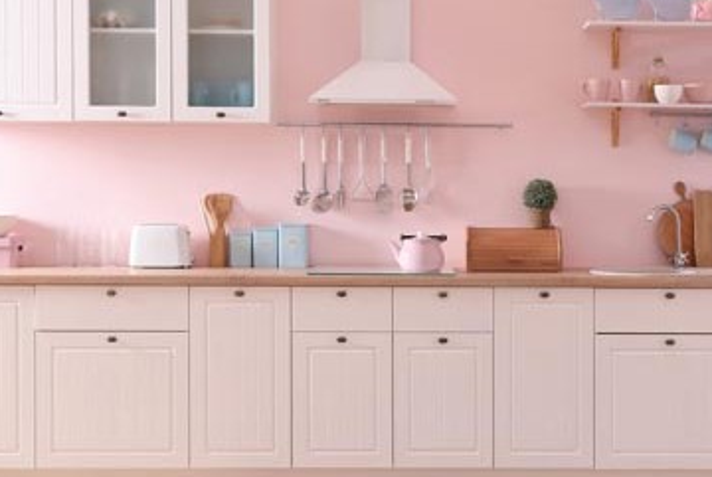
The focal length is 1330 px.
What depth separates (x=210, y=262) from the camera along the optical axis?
516 centimetres

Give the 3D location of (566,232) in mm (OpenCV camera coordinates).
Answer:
(827, -23, 5187)

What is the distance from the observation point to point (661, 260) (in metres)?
5.17

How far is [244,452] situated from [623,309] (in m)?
1.43

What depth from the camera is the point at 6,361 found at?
15.6 feet

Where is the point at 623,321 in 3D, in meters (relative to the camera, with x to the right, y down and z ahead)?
(0.95, 0.29, 4.66)

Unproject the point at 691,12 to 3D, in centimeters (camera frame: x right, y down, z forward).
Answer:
(128, -86, 499)

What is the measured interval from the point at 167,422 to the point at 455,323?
107 cm

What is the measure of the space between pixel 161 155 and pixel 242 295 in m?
0.83

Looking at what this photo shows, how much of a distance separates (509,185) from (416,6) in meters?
0.79

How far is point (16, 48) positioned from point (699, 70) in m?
2.59

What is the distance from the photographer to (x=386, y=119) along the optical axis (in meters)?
5.21

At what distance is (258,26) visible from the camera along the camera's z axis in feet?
16.1

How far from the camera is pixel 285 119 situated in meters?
5.21

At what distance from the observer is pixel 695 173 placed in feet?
16.9

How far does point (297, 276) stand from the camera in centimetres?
472

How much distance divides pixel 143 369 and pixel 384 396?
0.85 metres

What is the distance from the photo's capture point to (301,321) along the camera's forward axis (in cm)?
472
